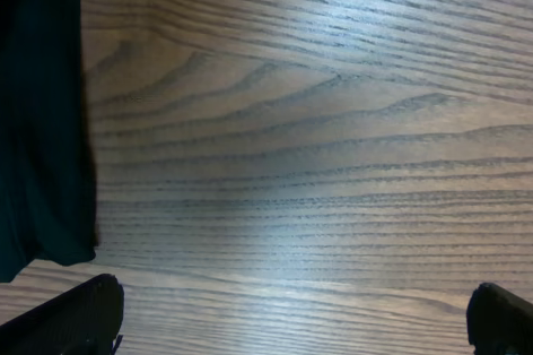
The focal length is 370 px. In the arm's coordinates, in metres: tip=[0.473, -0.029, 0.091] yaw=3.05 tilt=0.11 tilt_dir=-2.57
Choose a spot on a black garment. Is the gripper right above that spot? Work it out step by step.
Black garment: pixel (15, 176)
Where the gripper would land: (279, 162)
Offset right in the image ≈ -0.111 m
Offset up in the image ≈ 0.005 m, ignoring height (the point only appears below the landing spot because of the viewpoint)
Image right, in the arm's axes = (cos(yaw), sin(yaw)) = (cos(3.05), sin(3.05)) = (-0.996, 0.091)
Image up, in the arm's axes = (-sin(yaw), cos(yaw)) = (-0.091, -0.996)
Move = offset right × image right + offset up × image up = -0.111 × (-0.996, 0.091) + 0.005 × (-0.091, -0.996) = (0.110, -0.015) m
Target = tip + move = (0.473, -0.029) + (0.110, -0.015) = (0.583, -0.044) m
Length of the move = √(0.110² + (-0.015)²) = 0.111 m
Lined up (within 0.02 m)? 0.111 ≥ 0.02, so no
